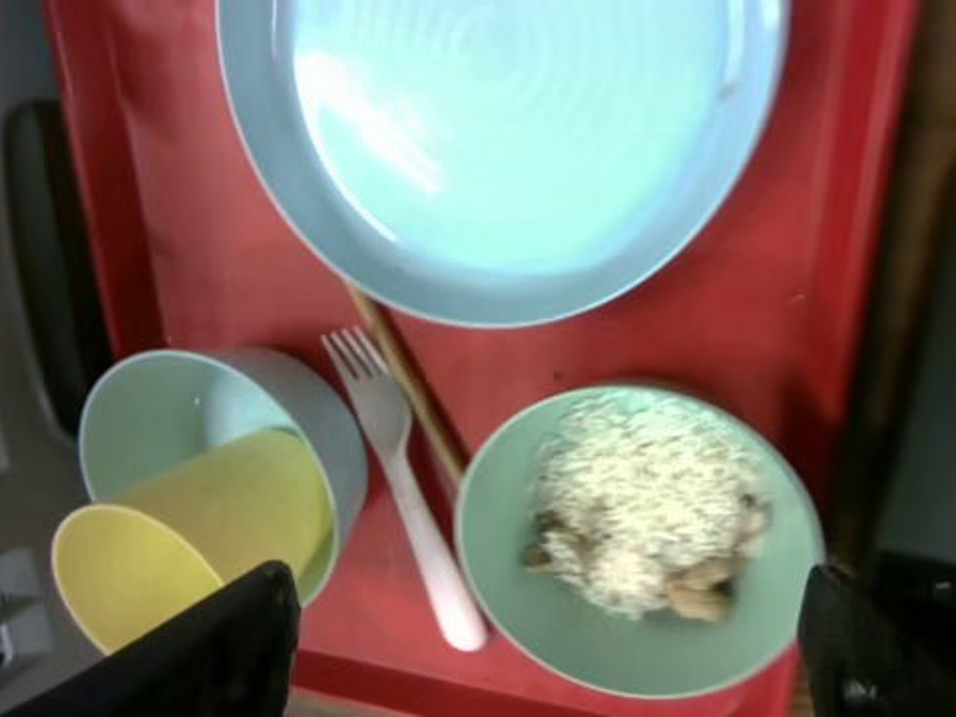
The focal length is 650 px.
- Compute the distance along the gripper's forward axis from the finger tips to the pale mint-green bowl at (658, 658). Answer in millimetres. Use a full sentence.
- Depth-wise, along the approach, the pale mint-green bowl at (658, 658) lies in front of the fingers by 102 mm.
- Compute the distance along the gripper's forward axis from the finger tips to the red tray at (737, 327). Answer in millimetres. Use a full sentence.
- Depth-wise, along the approach, the red tray at (737, 327) lies in front of the fingers by 140 mm.
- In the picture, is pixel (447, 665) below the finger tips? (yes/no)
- Yes.
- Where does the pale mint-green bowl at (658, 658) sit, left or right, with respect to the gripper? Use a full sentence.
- Relative to the end effector, the pale mint-green bowl at (658, 658) falls on the right.
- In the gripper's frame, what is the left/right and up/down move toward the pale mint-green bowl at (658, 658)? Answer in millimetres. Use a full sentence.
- The in-plane displacement from the gripper axis to the pale mint-green bowl at (658, 658) amounts to 41 mm right and 133 mm down.
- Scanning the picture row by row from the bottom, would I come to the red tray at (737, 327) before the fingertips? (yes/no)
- No.
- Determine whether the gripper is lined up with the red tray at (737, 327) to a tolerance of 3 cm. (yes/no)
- No.
